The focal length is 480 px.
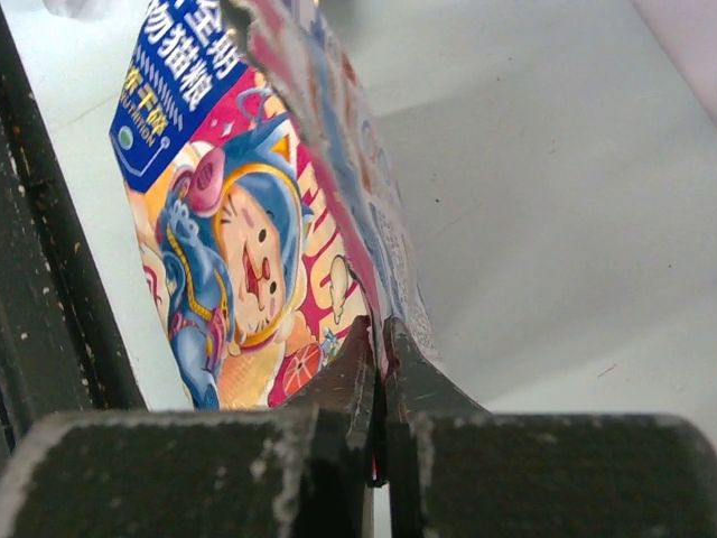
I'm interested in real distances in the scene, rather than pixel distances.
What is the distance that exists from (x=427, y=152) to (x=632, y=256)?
9.75 inches

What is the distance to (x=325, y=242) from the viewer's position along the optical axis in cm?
18.0

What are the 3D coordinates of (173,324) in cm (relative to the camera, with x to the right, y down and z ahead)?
(-10.4, 3.1, 27.6)

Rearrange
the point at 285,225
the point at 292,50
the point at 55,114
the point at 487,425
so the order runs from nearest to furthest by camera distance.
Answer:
the point at 487,425 < the point at 285,225 < the point at 292,50 < the point at 55,114

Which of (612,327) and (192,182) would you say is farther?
(612,327)

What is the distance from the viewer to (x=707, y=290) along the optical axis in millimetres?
502

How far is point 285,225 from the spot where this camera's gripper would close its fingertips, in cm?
7.3

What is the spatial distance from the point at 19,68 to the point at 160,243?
339 mm

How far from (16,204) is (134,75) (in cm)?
23.9

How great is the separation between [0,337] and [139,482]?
0.450m

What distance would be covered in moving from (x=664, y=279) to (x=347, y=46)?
429 mm

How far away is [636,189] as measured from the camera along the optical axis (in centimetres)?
52.9

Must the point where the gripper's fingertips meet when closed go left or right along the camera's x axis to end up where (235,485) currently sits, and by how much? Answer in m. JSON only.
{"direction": "left", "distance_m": 0.016}

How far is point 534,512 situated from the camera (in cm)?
3.0

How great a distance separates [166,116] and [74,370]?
0.243m

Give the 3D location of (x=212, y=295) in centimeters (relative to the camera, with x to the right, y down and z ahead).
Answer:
(-7.2, 1.3, 24.4)

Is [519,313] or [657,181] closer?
[519,313]

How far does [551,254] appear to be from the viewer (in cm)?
48.9

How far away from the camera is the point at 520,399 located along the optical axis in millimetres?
438

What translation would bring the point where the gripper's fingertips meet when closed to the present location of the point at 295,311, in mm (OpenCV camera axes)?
(-32, -1, 42)

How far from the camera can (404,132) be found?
509 mm

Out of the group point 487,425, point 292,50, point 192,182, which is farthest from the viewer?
point 192,182

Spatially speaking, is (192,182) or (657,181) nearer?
(192,182)

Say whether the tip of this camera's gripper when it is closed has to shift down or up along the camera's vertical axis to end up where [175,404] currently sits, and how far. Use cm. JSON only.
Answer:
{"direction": "down", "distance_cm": 9.3}

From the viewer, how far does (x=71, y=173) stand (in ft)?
1.471

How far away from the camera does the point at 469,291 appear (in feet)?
1.524

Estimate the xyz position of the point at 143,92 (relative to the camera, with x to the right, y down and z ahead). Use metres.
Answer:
(-0.117, -0.096, 0.269)
